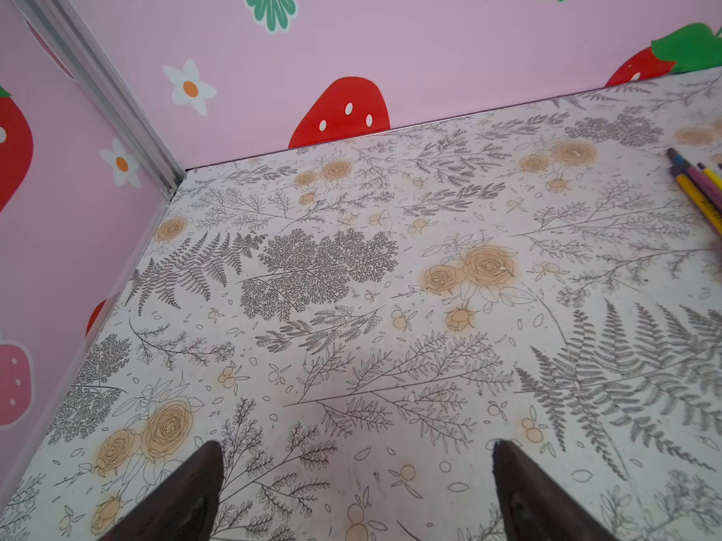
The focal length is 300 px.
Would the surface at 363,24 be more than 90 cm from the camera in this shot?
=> nope
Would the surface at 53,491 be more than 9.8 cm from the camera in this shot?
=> yep
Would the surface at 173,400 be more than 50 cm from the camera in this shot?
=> nope
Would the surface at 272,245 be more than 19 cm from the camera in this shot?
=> yep
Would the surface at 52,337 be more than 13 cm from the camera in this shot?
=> yep
